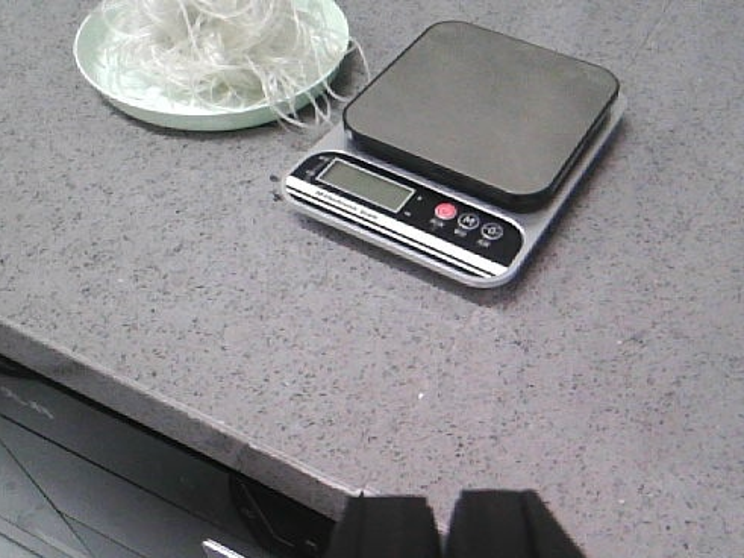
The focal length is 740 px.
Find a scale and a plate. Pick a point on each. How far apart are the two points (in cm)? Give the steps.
Scale: pixel (458, 155), depth: about 42.6 cm
Plate: pixel (149, 105), depth: about 47.9 cm
Gap in the image plane: about 20.0 cm
Depth gap = 47.9 - 42.6 = 5.3 cm
Distance = sqrt(gap in the image plane^2 + depth gap^2) = sqrt(20.0^2 + 5.3^2) = 20.7 cm
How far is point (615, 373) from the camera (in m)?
0.380
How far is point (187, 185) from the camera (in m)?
0.452
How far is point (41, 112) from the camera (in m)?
0.488
